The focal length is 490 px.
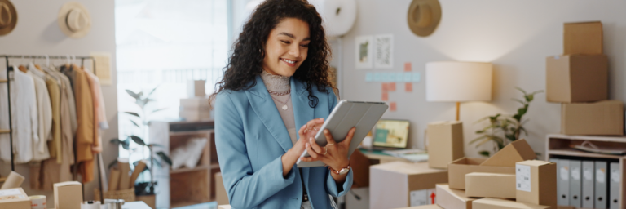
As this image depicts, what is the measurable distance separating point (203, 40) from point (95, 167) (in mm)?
1659

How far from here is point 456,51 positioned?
3.81 m

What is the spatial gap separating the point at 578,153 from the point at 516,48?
914mm

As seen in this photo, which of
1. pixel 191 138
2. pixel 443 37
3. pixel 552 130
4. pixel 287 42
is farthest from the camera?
pixel 191 138

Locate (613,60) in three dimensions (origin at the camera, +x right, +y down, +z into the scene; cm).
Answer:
(182, -26, 295)

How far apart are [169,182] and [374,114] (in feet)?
12.1

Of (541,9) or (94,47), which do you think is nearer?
(541,9)

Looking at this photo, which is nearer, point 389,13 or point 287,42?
point 287,42

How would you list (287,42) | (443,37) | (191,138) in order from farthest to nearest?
1. (191,138)
2. (443,37)
3. (287,42)

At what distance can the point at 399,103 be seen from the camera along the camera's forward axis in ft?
14.0

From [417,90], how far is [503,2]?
99cm

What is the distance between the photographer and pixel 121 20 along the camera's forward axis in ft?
14.9

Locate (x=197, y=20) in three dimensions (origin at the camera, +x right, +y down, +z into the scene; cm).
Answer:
(-120, -88, 505)

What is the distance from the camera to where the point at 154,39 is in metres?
4.80

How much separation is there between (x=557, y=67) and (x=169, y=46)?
140 inches

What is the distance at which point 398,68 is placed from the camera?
4.25 m

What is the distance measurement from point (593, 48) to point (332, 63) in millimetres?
2440

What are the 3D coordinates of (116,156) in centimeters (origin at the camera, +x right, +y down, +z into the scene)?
(-179, 47, 444)

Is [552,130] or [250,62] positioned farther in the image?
[552,130]

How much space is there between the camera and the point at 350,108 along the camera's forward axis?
108 cm

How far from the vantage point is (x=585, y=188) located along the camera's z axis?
112 inches

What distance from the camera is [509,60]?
3.47 m

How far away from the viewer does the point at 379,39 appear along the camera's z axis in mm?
4391
